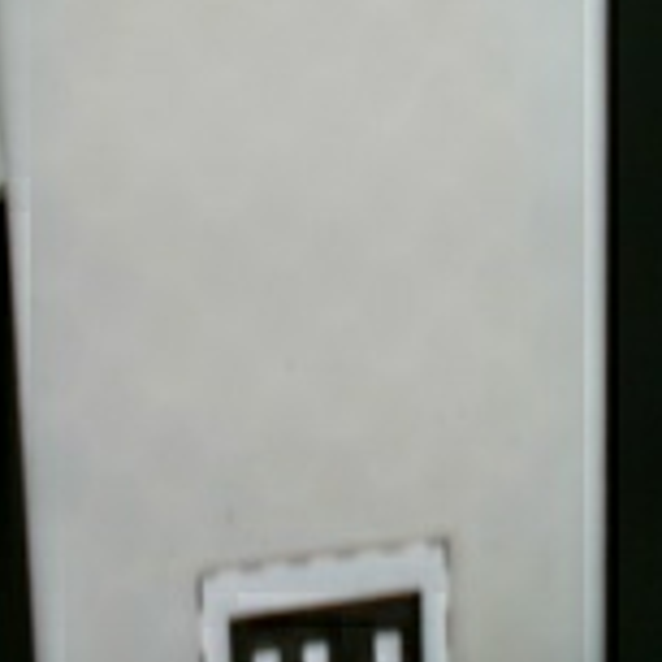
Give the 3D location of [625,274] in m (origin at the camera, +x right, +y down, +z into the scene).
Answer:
(0.102, -0.011, 0.248)

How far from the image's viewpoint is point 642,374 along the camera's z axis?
0.828 feet

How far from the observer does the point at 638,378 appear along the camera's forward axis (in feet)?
0.828

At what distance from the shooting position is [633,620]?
0.859ft

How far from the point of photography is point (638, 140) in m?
0.244

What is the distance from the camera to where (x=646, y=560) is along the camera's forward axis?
10.23 inches

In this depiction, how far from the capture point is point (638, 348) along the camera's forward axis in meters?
0.251

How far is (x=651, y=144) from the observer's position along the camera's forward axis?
245 mm

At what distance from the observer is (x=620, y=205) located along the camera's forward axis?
246mm

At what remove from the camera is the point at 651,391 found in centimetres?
25.3
